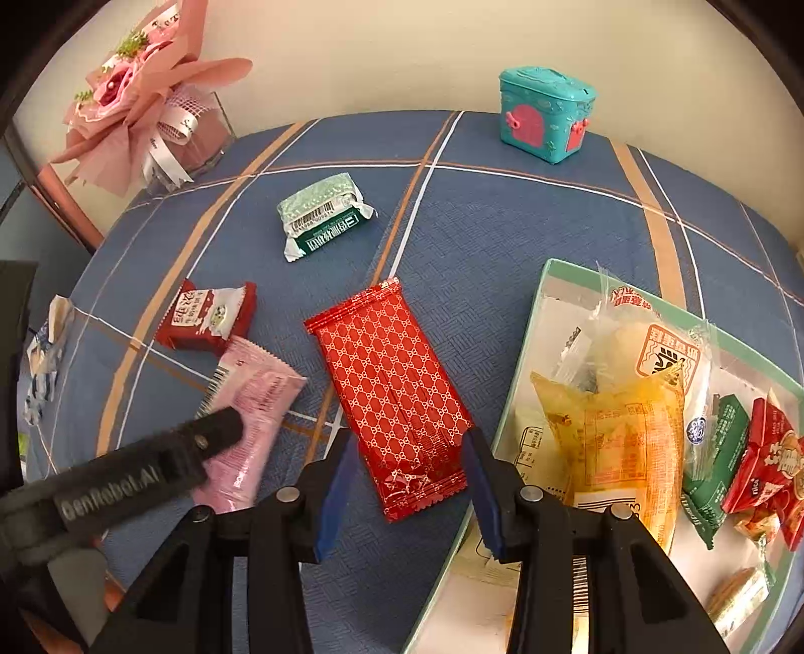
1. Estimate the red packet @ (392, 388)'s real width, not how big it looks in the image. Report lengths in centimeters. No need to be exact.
6
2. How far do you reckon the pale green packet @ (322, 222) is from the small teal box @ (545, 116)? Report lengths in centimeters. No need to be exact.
21
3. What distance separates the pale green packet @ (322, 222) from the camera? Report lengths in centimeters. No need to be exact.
20
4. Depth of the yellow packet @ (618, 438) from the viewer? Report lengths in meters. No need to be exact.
0.07
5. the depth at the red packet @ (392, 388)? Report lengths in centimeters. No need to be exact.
15
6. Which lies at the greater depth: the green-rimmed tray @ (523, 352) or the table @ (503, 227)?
table
